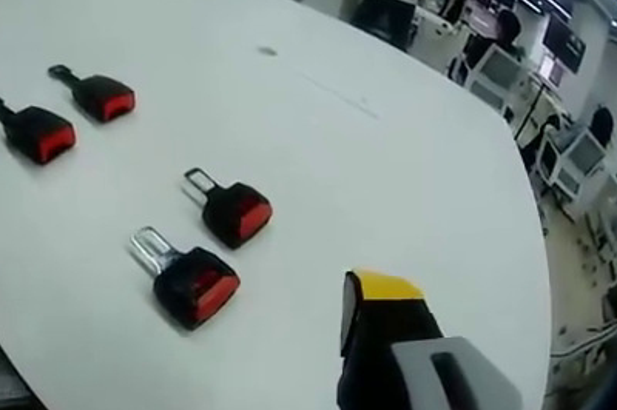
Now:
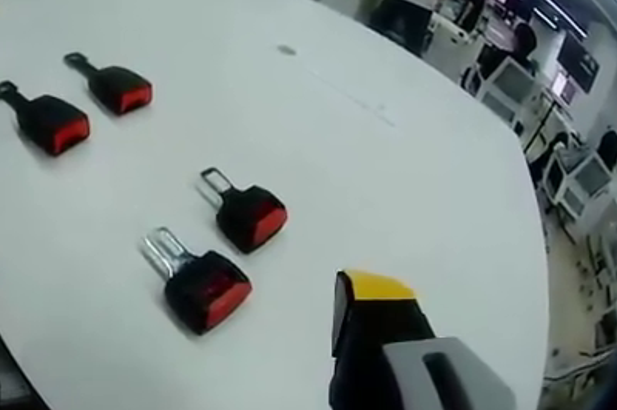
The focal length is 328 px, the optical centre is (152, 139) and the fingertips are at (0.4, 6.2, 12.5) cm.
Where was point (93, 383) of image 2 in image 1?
[88, 381]
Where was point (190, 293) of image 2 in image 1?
[179, 290]
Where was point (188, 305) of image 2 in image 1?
[178, 301]
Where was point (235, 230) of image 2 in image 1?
[220, 226]
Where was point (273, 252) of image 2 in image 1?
[260, 246]
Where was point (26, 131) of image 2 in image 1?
[14, 142]
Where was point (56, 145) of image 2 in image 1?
[43, 154]
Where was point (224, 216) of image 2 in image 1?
[209, 214]
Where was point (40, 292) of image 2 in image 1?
[33, 295]
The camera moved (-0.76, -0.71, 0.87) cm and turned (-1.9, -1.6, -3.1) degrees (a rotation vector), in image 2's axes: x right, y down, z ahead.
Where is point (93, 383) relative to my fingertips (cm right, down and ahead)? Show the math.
Same point in image 1: (88, 381)
Lens distortion: too large to triangulate
Depth ≈ 16.7 cm
Right of the camera ≈ -3.8 cm
Down from the camera ≈ 15.9 cm
Offset = (right, down, depth) - fingertips = (-3.8, 15.9, 16.7) - (0.4, 6.2, 12.5) = (-4.2, 9.7, 4.2) cm
Would the fingertips close on that exact spot? no
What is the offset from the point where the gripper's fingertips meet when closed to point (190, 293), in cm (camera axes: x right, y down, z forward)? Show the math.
Same point in image 1: (179, 290)
Lens distortion: too large to triangulate
Depth ≈ 20.3 cm
Right of the camera ≈ 2.6 cm
Down from the camera ≈ 10.5 cm
Offset = (right, down, depth) - fingertips = (2.6, 10.5, 20.3) - (0.4, 6.2, 12.5) = (2.2, 4.3, 7.8) cm
Would the fingertips close on that exact spot? no
